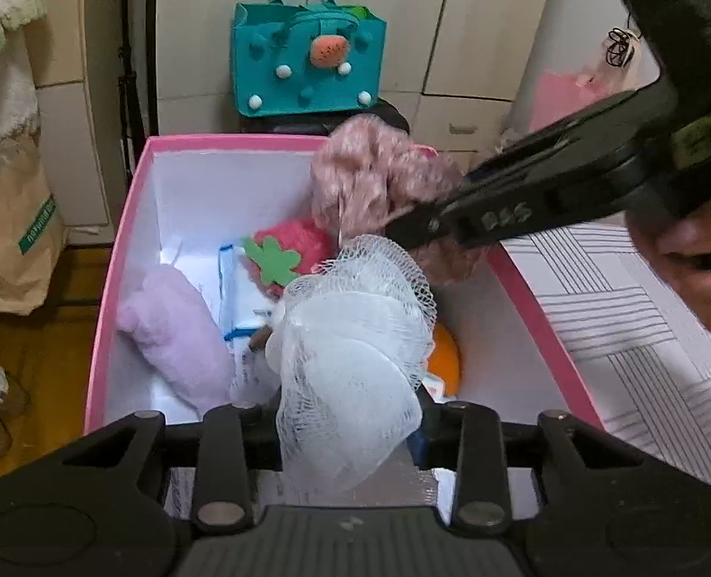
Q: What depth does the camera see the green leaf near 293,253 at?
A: Approx. 282 mm
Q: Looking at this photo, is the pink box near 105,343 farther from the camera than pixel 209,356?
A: No
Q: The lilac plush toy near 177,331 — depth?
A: Approx. 208 mm
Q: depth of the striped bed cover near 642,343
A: Approx. 375 mm
